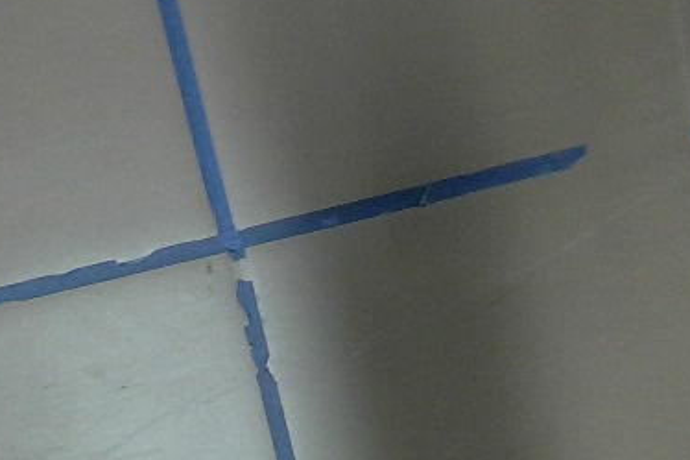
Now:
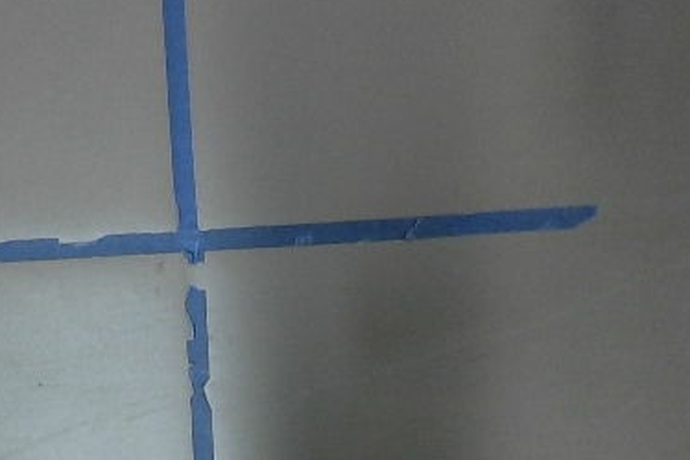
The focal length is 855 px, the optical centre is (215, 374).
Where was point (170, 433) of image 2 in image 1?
[244, 408]
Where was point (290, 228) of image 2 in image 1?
[317, 212]
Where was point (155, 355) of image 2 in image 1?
[219, 344]
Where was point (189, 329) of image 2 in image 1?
[244, 316]
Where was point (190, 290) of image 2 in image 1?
[239, 283]
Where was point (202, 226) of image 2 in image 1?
[238, 226]
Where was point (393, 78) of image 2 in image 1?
[387, 61]
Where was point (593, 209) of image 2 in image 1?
[583, 149]
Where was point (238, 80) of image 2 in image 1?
[248, 90]
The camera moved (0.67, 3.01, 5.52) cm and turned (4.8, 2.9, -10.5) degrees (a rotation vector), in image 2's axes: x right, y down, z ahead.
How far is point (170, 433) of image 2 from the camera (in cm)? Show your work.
Match in image 1: (244, 408)
Lens distortion: small
Corrected for the turn = (244, 408) rotated by (-4.8, -2.9, 10.5) degrees = (188, 481)
Disparity in y = 481 − 433 = 48 px
Pixels from centre = 481 − 374 = 107 px
Depth = (focal length × move down − pixels from centre × move ahead) / disparity = (855 × 3.01 − 107 × 5.52) / 48 = (2573.55 − 590.64) / 48 = 1982.91 / 48 = 41.3 cm
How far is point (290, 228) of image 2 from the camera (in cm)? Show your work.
Match in image 1: (317, 212)
Lens distortion: small
Corrected for the turn = (317, 212) rotated by (-4.8, -2.9, 10.5) degrees = (293, 302)
Disparity in y = 302 − 228 = 74 px
Pixels from centre = 302 − 374 = -72 px
Depth = (focal length × move down − pixels from centre × move ahead) / disparity = (855 × 3.01 − (-72) × 5.52) / 74 = (2573.55 − (-397.44)) / 74 = 2970.99 / 74 = 40.1 cm
